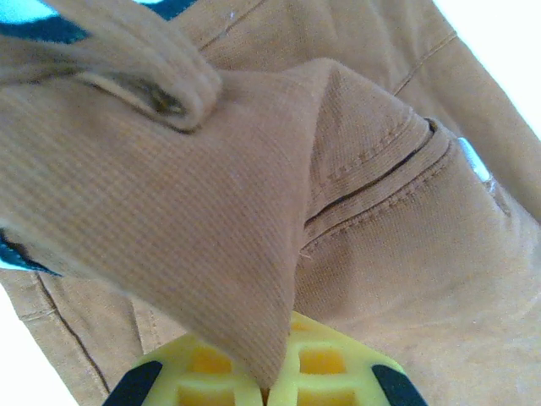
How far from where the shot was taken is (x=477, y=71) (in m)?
0.171

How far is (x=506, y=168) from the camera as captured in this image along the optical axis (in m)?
0.177

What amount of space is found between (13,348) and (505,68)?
28.3cm

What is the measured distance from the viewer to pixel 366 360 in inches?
2.54

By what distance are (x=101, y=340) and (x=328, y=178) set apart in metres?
0.117

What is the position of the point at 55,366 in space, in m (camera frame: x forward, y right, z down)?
(0.140, -0.089, 0.069)

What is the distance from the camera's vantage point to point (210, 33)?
5.32 inches

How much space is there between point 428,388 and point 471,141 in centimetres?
13.8

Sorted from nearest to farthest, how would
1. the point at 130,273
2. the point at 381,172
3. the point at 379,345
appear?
the point at 130,273
the point at 381,172
the point at 379,345

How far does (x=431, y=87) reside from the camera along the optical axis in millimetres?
171

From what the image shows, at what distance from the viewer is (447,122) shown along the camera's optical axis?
174mm

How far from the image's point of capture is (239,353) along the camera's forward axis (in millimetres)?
61

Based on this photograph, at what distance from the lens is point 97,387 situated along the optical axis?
0.143 m

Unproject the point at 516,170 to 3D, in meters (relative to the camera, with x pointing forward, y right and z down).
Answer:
(0.176, 0.134, -0.019)

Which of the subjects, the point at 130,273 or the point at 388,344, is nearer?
the point at 130,273

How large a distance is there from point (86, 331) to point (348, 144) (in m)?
0.132

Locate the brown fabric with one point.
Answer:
(211, 229)

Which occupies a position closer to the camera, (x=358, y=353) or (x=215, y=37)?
(x=358, y=353)
